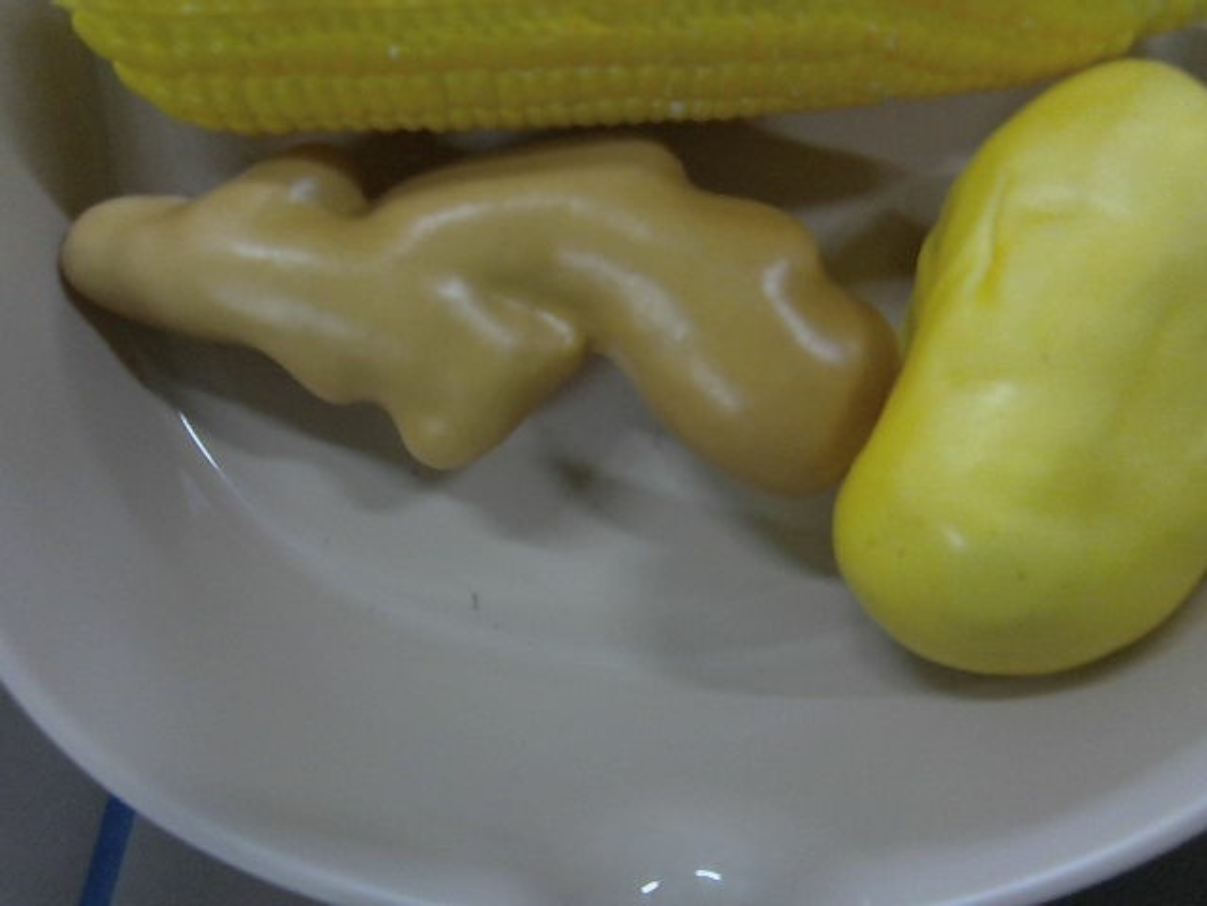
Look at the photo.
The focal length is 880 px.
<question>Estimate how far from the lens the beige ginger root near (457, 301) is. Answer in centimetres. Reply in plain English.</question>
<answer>The beige ginger root near (457, 301) has a depth from the camera of 13.1 centimeters.</answer>
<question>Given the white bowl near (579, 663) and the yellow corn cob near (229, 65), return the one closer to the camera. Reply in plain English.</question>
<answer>The nearer to the camera, of the white bowl near (579, 663) and the yellow corn cob near (229, 65), is the yellow corn cob.</answer>
